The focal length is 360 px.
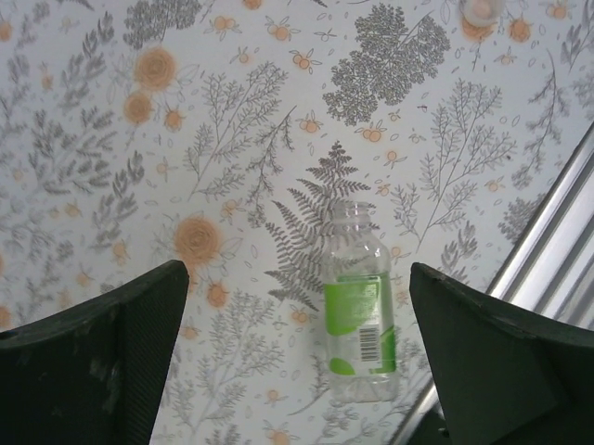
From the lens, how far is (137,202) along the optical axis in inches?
13.93

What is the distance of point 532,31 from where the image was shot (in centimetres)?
33.2

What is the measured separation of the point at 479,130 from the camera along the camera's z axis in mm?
334

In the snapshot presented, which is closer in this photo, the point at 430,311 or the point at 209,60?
the point at 430,311

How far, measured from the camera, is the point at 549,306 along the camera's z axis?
0.329 metres

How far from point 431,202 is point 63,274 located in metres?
0.364

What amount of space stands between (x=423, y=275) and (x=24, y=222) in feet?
1.294

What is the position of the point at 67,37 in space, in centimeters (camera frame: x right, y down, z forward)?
(-22.7, -18.6, 36.0)

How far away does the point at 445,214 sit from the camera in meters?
0.335

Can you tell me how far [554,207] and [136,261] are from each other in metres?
0.397

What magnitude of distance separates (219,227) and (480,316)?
0.936ft

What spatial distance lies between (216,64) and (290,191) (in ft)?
0.469

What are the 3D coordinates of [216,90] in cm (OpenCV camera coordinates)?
(-7.4, -12.9, 35.0)

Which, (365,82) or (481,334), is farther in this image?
(365,82)

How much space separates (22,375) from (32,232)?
373 millimetres

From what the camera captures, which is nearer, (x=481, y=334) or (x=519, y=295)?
(x=481, y=334)

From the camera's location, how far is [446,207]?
0.335 meters

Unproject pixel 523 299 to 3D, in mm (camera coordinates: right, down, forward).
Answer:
(212, 70, 331)

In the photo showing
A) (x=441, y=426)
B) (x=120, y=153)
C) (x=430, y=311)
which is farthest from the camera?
(x=120, y=153)

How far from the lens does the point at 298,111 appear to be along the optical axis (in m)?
0.345

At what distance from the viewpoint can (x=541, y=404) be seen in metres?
0.067

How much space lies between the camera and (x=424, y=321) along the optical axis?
0.123 meters

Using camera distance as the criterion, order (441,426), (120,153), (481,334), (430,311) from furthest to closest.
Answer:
1. (120,153)
2. (441,426)
3. (430,311)
4. (481,334)
